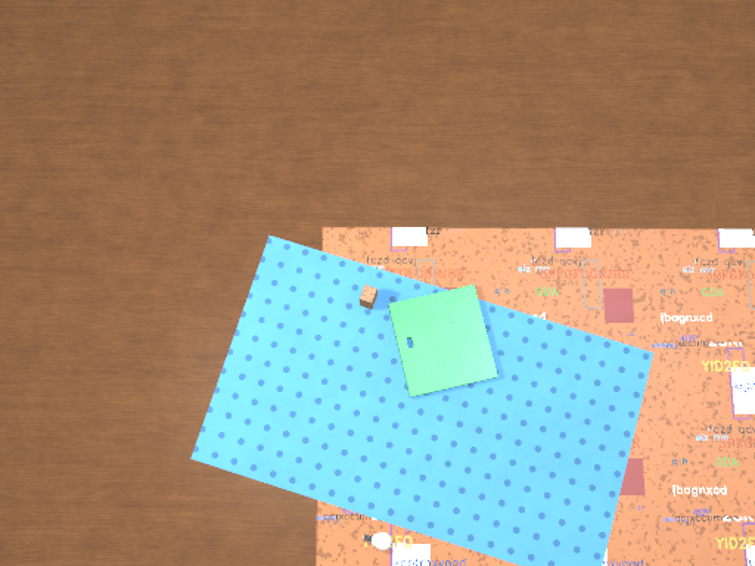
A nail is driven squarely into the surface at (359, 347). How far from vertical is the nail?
0°

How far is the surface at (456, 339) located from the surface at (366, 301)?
14.2 centimetres

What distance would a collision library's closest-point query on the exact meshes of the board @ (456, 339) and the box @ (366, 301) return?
2.0 centimetres

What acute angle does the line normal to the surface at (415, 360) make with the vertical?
0°

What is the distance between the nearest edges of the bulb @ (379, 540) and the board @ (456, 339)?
18.6 centimetres

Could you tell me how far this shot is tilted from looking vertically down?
11°

